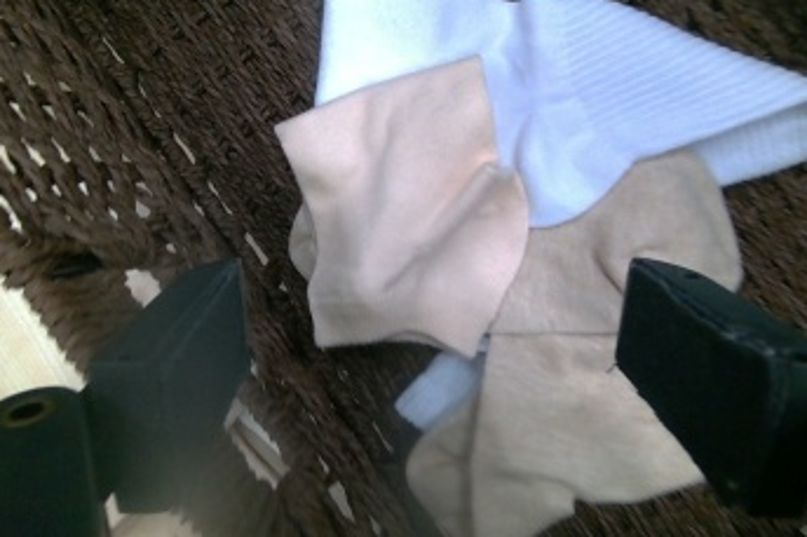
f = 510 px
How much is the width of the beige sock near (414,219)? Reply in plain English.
It measures about 94 millimeters.
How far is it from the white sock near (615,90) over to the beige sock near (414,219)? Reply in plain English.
Looks like 87 millimeters.
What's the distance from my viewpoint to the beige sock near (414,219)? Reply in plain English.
177 millimeters, roughly.
